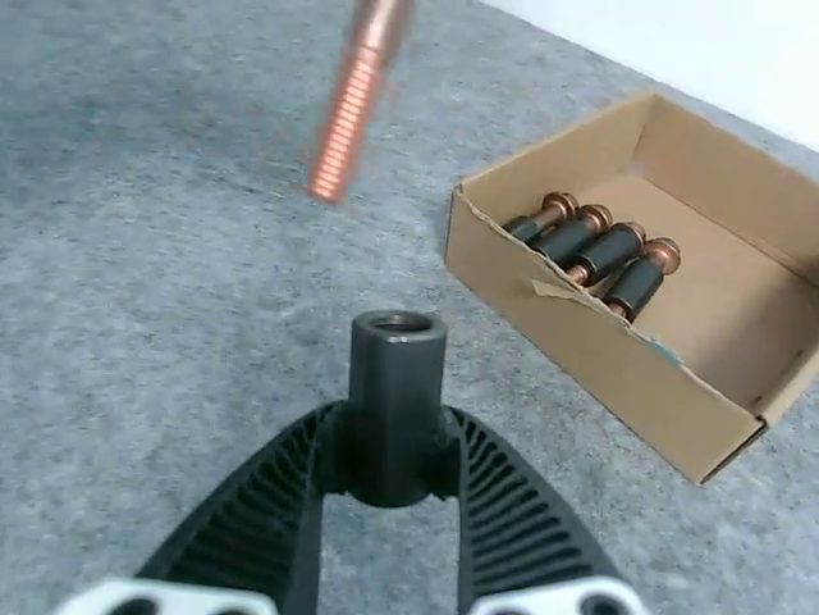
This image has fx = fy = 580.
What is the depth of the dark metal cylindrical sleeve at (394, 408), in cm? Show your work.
Real size ~ 3.8 cm
Edge pixels: (391, 507), (397, 312)
Apparent size = sqrt((397 - 391)**2 + (507 - 312)**2) = 195 px
Depth = focal length * real size / apparent size = 580 * 3.8 / 195 = 11.3 cm
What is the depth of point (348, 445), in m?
0.114
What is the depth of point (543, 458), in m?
0.231
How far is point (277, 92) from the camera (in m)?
0.383
